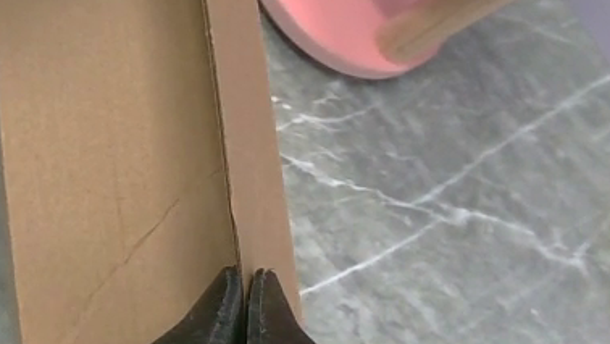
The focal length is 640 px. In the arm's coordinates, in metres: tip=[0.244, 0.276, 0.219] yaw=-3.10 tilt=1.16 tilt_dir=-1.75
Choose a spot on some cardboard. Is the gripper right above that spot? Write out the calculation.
Cardboard: pixel (125, 68)
Going straight down, the gripper lands at: (82, 323)
Error right in the image ≈ -0.025 m (measured parallel to the ground, though from here the point appears right of the landing spot)
Error up in the image ≈ 0.063 m
Image right, in the arm's axes = (cos(yaw), sin(yaw)) = (cos(-3.10), sin(-3.10)) = (-0.999, -0.042)
Image up, in the arm's axes = (-sin(yaw), cos(yaw)) = (0.042, -0.999)
Move = error right × image right + error up × image up = -0.025 × (-0.999, -0.042) + 0.063 × (0.042, -0.999) = (0.028, -0.062) m
New position = tip + move = (0.244, 0.276) + (0.028, -0.062) = (0.272, 0.214) m
Distance to move = √(0.028² + (-0.062)²) = 0.068 m
Lined up (within 0.02 m)? 0.068 ≥ 0.02, so no
